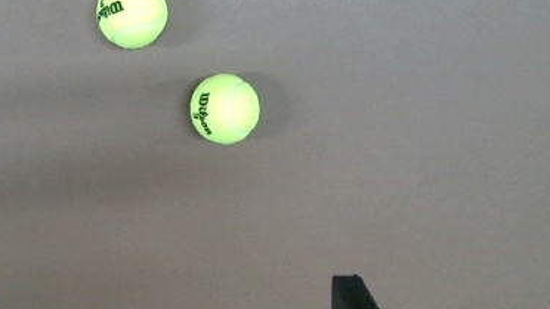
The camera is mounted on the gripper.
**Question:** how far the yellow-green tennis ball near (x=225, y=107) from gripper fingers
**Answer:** 37.6 centimetres.

